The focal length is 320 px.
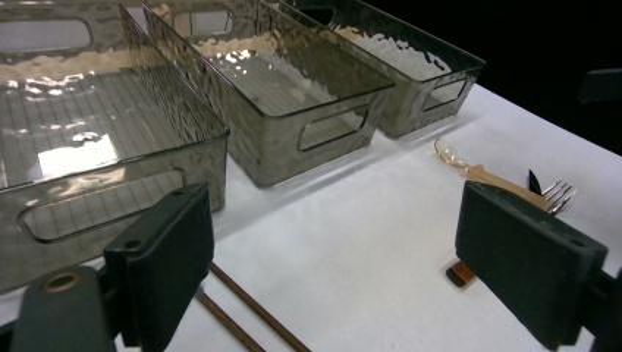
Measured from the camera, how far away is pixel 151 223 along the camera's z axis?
0.071 meters

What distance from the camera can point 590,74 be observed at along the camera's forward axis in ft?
0.858

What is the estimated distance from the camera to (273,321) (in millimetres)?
197

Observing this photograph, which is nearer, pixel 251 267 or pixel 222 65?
pixel 251 267

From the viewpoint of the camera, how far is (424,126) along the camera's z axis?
0.408m

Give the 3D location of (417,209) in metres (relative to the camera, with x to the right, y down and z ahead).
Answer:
(0.101, 0.031, 0.298)

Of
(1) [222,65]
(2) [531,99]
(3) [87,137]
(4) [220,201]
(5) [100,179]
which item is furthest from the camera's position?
(2) [531,99]

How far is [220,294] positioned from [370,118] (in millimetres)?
223

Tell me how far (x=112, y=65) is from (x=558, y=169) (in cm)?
56.1

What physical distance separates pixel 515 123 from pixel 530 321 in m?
0.482

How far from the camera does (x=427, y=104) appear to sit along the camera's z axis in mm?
398

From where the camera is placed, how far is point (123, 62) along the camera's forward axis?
37.9 centimetres

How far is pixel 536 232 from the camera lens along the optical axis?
0.070m

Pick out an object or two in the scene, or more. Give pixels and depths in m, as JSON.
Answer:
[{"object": "chopsticks", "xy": [258, 310], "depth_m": 0.202}]

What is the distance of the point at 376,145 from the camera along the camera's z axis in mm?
363

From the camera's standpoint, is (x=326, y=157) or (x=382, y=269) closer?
(x=382, y=269)

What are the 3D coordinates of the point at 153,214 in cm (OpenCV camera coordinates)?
(-3.7, 0.9, 7.5)

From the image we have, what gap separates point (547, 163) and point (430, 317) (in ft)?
1.008
